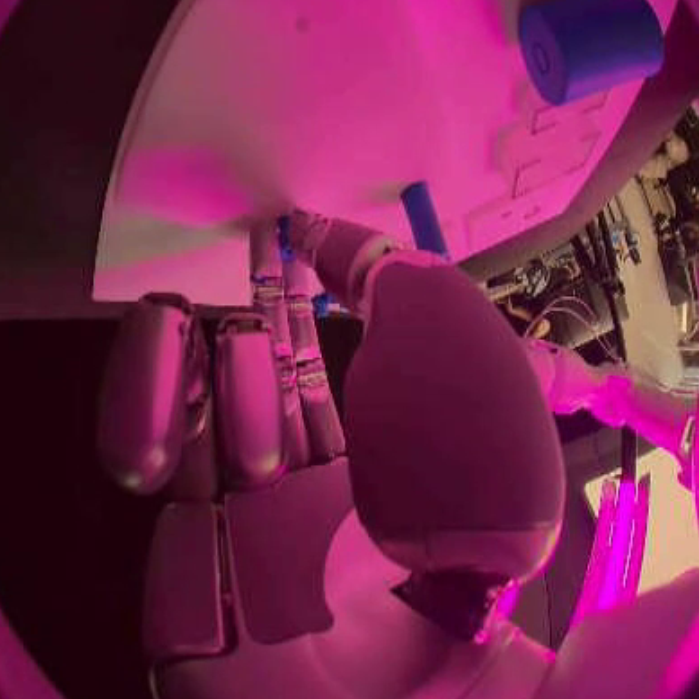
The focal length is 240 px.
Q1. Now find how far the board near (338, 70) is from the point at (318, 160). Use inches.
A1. The distance separating the point at (318, 160) and the board near (338, 70) is roughly 1.4in.

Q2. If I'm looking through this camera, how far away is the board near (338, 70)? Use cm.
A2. Along the camera's viewing axis, the board near (338, 70) is 5.7cm out.

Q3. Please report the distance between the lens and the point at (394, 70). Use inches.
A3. Measured from the camera, the point at (394, 70) is 2.4in away.

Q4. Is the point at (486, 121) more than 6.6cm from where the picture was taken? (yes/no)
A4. yes

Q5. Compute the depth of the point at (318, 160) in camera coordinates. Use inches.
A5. From the lens, the point at (318, 160) is about 3.6in away.

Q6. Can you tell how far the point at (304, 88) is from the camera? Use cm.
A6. The z-distance from the camera to the point at (304, 88) is 5.9cm.

